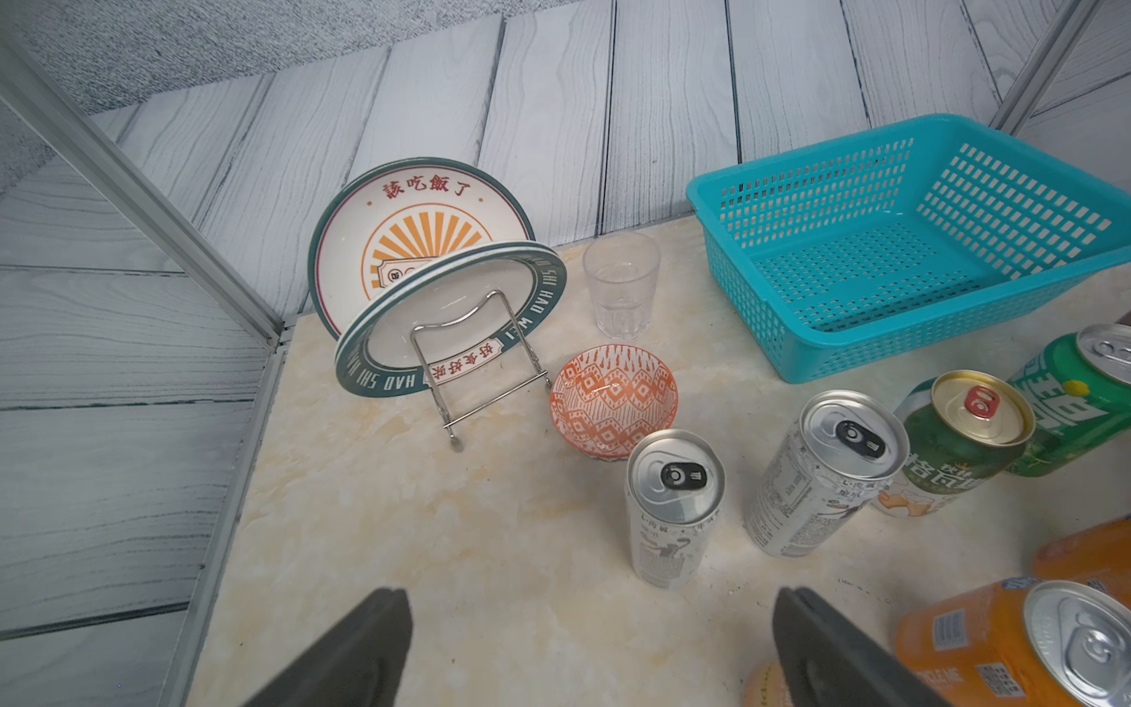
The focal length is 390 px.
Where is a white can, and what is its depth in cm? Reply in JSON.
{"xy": [673, 479], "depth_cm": 21.5}
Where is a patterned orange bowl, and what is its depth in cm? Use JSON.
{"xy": [614, 399], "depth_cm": 40.1}
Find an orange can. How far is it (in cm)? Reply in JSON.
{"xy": [1027, 641], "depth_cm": 18.2}
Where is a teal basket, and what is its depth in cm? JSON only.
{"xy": [885, 239], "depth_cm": 50.7}
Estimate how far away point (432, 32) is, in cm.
40.1
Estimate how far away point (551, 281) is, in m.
0.354
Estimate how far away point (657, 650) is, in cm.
28.8
